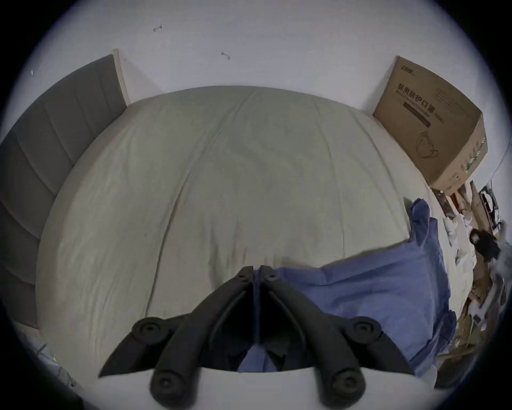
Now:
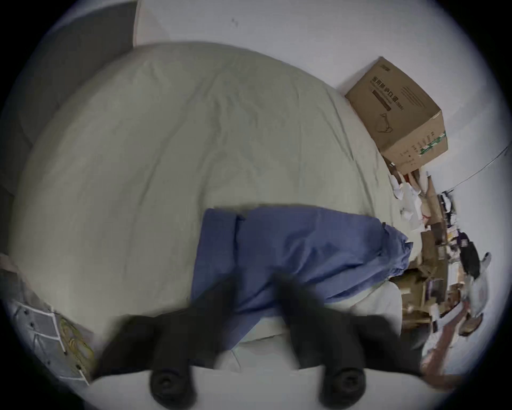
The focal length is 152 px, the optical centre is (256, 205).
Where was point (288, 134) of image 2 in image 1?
[329, 259]
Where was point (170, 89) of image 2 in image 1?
[143, 200]
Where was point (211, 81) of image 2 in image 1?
[199, 167]
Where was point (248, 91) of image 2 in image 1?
[256, 174]
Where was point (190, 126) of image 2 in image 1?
[172, 290]
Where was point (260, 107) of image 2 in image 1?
[279, 209]
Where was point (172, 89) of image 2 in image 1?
[146, 199]
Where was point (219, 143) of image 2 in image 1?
hidden
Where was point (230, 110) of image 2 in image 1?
[230, 240]
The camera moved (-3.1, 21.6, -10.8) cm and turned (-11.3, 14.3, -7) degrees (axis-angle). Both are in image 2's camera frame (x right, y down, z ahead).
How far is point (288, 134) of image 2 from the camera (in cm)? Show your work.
In image 1: (329, 259)
Lens distortion: too large to triangulate
Estimated depth ≈ 33.6 cm
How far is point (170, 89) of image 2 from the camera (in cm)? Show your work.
In image 1: (143, 200)
Lens distortion: too large to triangulate
Estimated depth ≈ 26.7 cm
